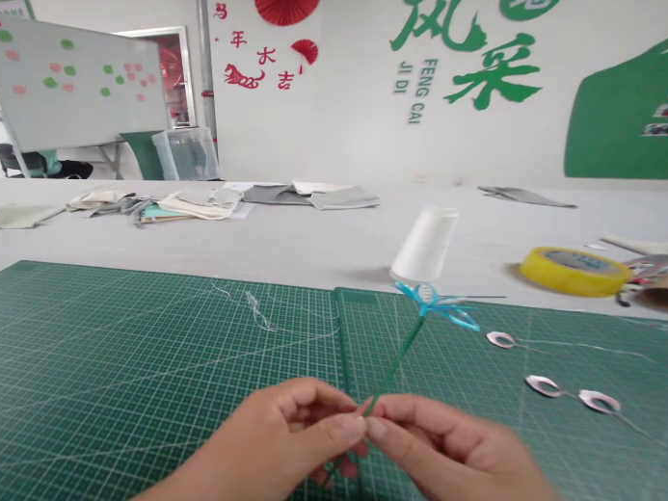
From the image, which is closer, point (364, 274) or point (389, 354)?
point (389, 354)

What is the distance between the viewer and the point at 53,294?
0.39 m

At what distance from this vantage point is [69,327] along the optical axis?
0.34 meters

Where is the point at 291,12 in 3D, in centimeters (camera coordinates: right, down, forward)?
(-24.7, -217.7, 185.7)

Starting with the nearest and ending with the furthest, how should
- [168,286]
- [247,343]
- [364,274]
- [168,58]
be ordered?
[247,343]
[168,286]
[364,274]
[168,58]

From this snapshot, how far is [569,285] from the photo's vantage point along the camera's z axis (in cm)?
64.2

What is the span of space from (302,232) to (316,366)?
416 millimetres

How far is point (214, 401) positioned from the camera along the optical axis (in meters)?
0.30

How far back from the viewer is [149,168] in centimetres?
217.3

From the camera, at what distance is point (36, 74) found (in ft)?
4.10

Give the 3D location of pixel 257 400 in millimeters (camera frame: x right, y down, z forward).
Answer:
(-53, 135, 216)

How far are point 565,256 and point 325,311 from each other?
1.522 feet

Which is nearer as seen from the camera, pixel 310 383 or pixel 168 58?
pixel 310 383

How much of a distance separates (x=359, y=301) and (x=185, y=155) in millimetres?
2667

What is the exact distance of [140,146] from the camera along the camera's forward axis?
6.625 feet

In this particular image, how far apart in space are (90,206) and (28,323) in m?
0.58

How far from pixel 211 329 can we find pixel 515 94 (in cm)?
351.6

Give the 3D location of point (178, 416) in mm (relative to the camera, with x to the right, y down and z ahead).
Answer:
(-149, 213, 283)

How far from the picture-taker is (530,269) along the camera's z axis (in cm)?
65.2

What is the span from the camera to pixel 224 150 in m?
2.58

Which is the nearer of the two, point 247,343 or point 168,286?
point 247,343

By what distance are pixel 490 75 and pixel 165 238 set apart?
3288mm

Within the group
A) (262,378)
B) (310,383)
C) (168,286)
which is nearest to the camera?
(310,383)
